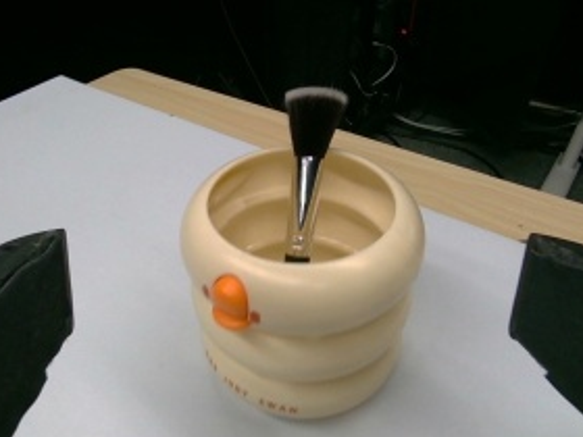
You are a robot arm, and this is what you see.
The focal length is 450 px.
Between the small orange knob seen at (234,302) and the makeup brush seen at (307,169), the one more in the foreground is the small orange knob.
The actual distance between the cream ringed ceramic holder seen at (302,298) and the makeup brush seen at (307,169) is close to 6.7 cm.
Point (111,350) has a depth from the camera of 24.4 cm.
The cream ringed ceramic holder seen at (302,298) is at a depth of 16.1 cm.
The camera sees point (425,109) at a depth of 170.0 cm.
